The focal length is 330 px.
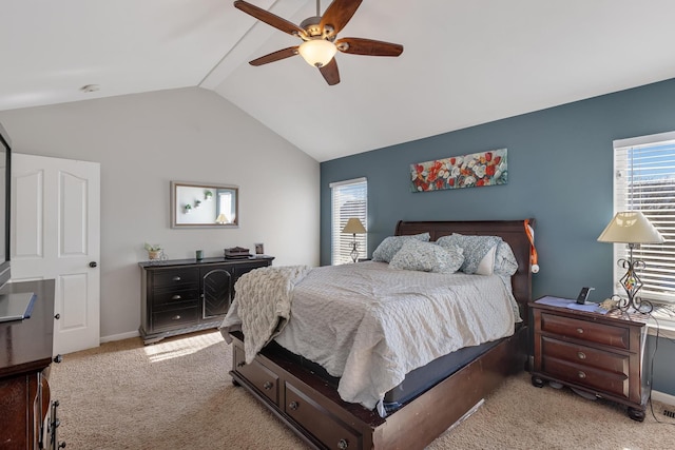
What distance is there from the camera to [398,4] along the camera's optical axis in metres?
2.53

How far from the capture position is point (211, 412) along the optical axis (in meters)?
2.39

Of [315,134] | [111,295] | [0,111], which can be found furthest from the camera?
[315,134]

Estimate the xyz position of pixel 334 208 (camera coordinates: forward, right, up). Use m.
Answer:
(5.53, -0.04, 0.28)

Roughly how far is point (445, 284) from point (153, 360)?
292 cm

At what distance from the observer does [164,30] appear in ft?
8.30

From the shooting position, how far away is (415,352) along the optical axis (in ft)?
5.90

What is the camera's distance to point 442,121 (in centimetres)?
378

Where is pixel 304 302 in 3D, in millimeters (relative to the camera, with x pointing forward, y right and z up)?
(2135, -215, -505)

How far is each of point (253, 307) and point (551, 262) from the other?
272cm

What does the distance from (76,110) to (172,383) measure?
308 cm

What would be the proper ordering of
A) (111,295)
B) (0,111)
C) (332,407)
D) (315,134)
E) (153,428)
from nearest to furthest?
(332,407) < (153,428) < (0,111) < (111,295) < (315,134)

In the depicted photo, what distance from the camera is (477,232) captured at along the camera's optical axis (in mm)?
3525

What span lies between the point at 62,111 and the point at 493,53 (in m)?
4.30

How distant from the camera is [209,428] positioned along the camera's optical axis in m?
2.22

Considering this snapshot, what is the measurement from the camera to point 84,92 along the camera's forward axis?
10.8ft

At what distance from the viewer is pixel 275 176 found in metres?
5.18

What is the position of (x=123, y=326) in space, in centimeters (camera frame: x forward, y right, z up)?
(394, -255, -121)

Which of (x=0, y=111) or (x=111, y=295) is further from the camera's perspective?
(x=111, y=295)

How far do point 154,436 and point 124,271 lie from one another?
7.84 feet

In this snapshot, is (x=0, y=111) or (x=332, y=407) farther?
(x=0, y=111)

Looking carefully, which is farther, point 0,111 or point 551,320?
point 0,111

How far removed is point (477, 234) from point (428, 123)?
1406mm
